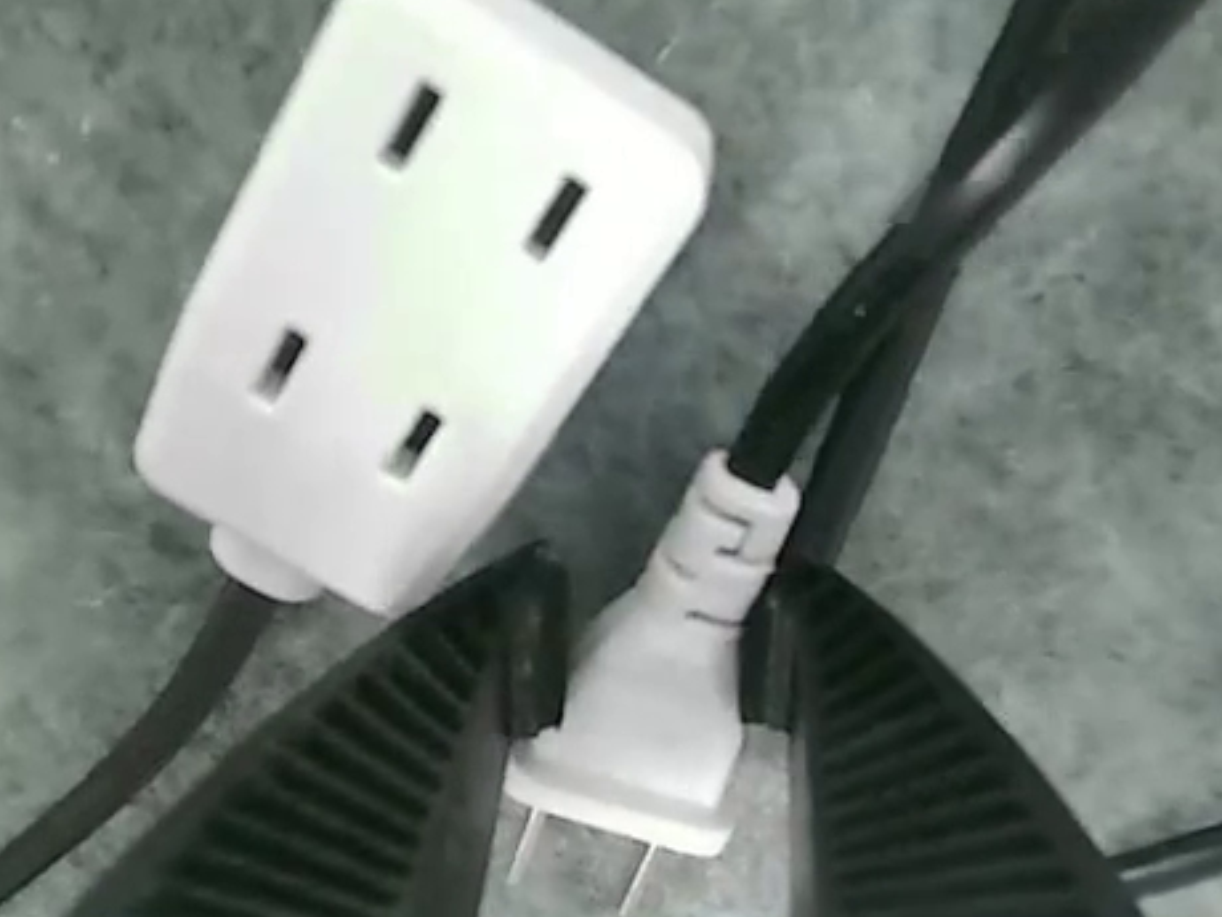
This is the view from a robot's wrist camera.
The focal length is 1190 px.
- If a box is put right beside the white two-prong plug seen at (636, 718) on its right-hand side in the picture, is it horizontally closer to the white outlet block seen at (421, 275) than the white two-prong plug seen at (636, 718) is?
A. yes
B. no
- B
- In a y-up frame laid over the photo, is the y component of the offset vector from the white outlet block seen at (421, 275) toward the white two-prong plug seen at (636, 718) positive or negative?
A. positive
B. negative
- B
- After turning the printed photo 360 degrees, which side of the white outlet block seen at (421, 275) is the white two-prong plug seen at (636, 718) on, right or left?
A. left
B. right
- B
